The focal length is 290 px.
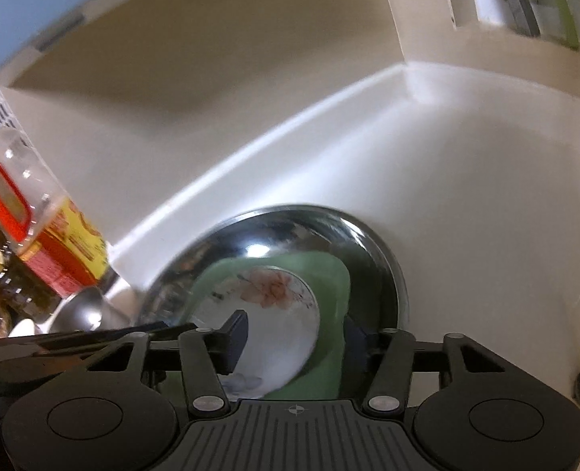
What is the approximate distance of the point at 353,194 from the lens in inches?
11.63

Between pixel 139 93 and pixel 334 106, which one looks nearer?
pixel 139 93

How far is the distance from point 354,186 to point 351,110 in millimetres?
127

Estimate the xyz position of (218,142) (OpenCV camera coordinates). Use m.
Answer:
(-0.076, -0.098, 0.300)

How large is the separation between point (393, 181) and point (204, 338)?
25.4cm

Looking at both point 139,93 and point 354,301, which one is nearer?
point 354,301

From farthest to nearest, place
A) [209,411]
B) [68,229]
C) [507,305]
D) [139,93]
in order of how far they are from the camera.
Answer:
1. [68,229]
2. [139,93]
3. [507,305]
4. [209,411]

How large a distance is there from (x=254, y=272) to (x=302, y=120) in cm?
19.8

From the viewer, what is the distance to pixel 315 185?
33.0 cm

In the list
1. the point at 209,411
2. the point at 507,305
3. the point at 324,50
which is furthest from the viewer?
the point at 324,50

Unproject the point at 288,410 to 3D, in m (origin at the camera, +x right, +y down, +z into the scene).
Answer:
(0.000, 0.036, 0.055)

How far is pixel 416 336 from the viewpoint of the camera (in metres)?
0.174

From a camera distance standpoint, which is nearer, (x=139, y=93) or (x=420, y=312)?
(x=420, y=312)

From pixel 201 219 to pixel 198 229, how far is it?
0.037 ft

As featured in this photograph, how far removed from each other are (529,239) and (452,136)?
176mm

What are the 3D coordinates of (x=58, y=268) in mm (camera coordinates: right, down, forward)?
(-275, 36, 276)

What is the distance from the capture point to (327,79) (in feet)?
1.110

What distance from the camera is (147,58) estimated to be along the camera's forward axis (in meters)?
0.221

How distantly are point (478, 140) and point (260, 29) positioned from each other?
0.904ft

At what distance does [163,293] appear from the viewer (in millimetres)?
245

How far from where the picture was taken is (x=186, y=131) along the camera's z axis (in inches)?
10.86

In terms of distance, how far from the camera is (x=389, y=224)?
0.824 feet

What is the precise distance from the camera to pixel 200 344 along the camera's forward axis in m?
0.086
